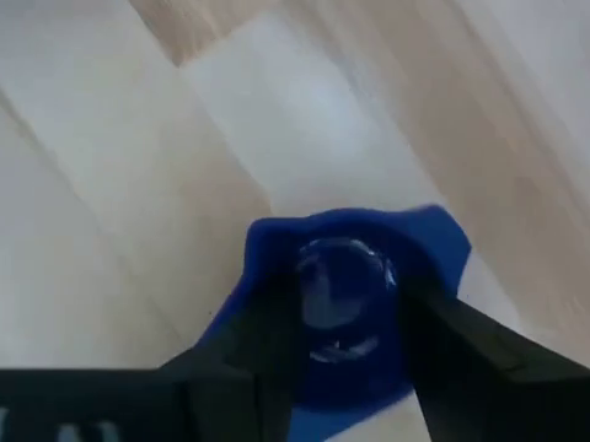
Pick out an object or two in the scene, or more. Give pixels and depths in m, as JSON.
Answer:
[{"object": "dark blue cup", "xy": [346, 306], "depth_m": 0.098}]

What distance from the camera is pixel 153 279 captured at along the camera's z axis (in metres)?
0.117

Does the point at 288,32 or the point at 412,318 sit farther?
the point at 288,32

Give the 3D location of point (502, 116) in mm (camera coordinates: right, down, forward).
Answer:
(61, -31, 115)

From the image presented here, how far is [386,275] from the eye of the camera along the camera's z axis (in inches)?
3.88

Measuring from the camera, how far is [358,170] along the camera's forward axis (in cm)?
11.6

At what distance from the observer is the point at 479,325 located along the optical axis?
7.2 centimetres

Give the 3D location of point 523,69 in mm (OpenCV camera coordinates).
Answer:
(67, -45, 114)

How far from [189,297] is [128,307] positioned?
0.059 ft

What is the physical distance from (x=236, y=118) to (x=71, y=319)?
75 mm

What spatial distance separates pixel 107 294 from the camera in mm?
117

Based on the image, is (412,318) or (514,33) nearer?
(412,318)

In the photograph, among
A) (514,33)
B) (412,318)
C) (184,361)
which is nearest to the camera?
(184,361)

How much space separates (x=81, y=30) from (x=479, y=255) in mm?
132

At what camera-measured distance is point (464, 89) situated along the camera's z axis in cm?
11.4

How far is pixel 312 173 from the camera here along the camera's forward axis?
116 mm

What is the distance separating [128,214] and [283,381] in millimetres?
69

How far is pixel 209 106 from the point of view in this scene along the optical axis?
116 millimetres
